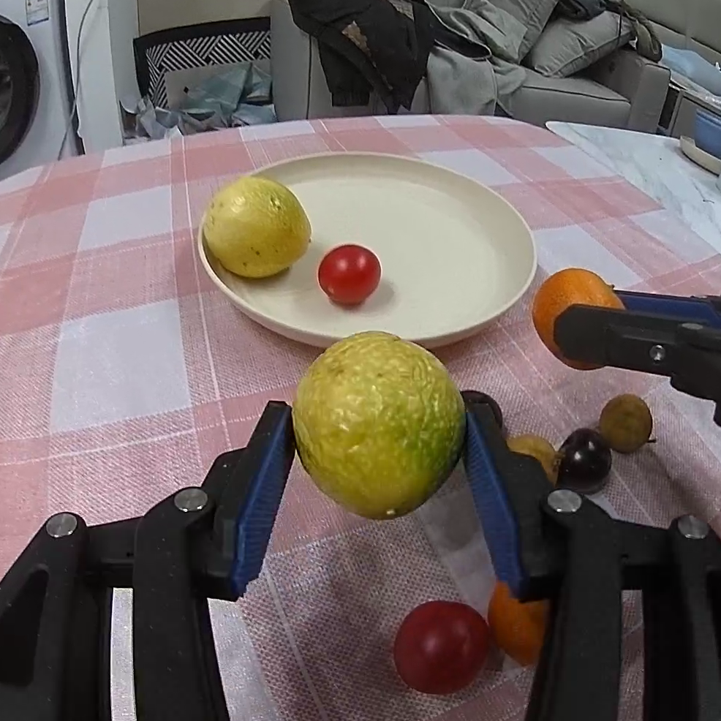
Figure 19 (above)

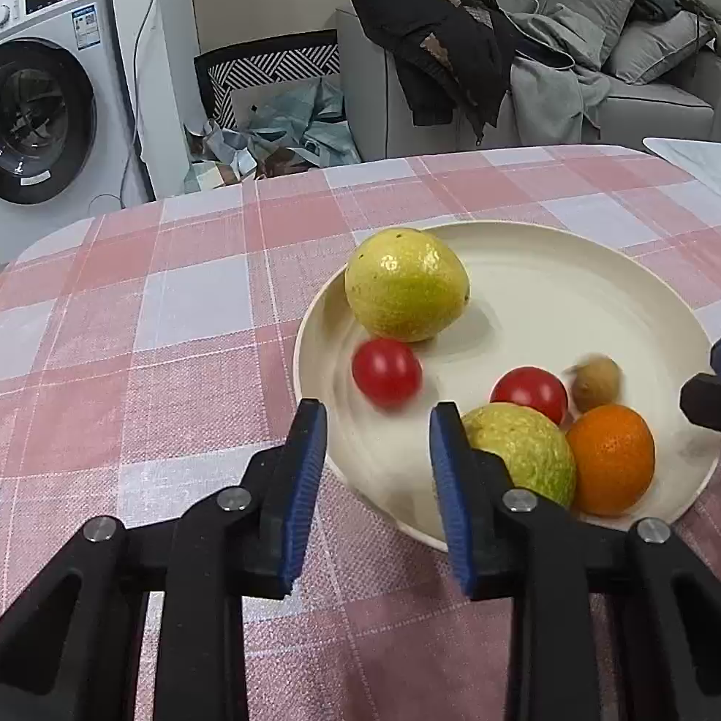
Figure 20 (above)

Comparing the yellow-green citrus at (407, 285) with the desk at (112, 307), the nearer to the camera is the yellow-green citrus.
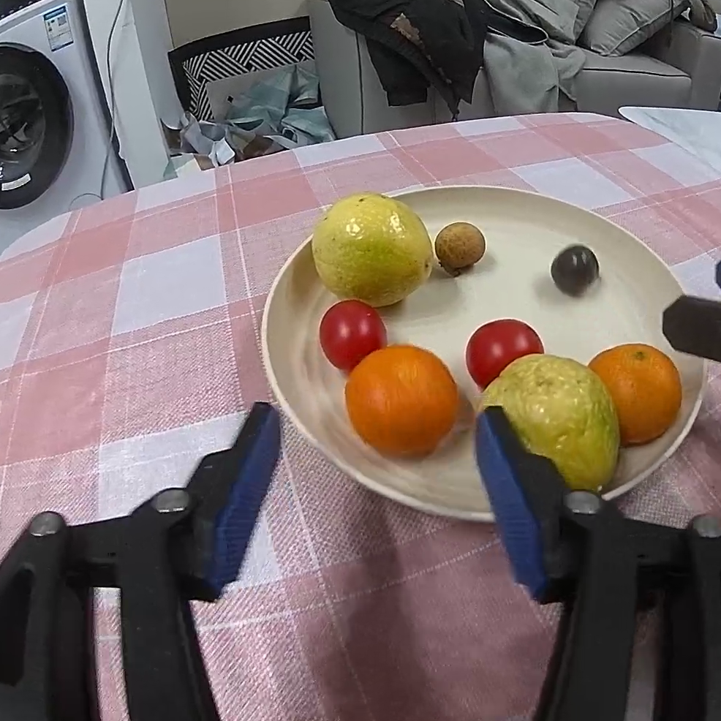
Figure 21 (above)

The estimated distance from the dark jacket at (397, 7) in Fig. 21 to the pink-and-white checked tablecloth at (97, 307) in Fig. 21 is 0.851 m.
